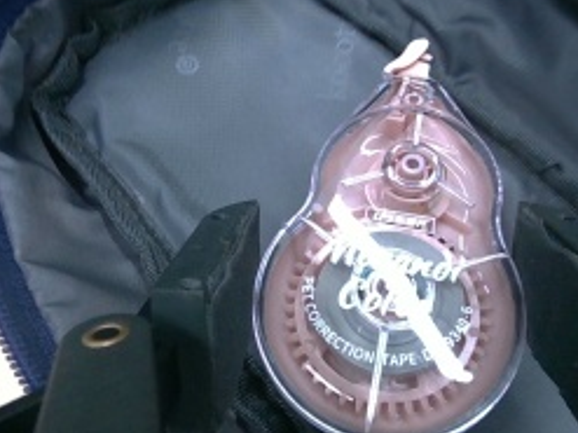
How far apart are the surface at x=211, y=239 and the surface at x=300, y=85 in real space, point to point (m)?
roughly 0.083 m

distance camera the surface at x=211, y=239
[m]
It's roughly 0.082 m from the lens.

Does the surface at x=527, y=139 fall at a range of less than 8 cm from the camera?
No

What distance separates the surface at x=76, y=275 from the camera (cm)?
Estimated at 11.9 cm.

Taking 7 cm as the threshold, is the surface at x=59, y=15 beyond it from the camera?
Yes

